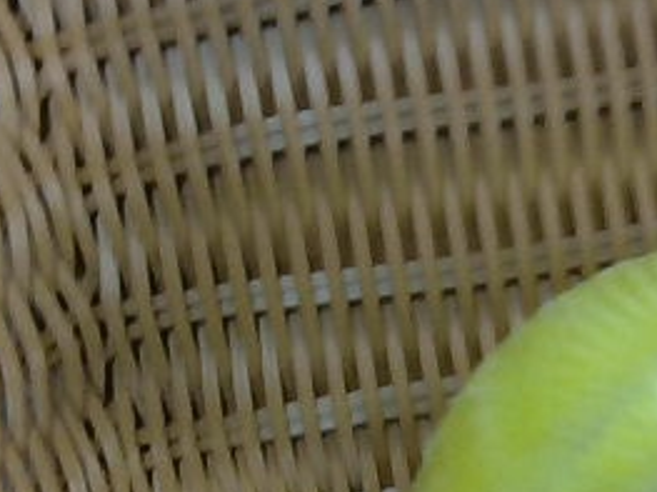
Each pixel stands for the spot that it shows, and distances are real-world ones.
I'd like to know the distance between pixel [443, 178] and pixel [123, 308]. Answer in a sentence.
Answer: That's roughly 60 mm.
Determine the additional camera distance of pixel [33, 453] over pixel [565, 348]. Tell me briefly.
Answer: About 38 mm further away.
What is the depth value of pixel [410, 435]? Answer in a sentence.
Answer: I'd estimate 203 mm.
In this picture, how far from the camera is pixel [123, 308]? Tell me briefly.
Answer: Looks like 204 mm.
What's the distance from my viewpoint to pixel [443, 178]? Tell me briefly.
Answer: 197 mm from the camera.
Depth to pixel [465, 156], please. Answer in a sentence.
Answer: The camera is 195 mm from pixel [465, 156].
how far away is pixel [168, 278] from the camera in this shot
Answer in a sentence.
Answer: It's about 202 mm away.
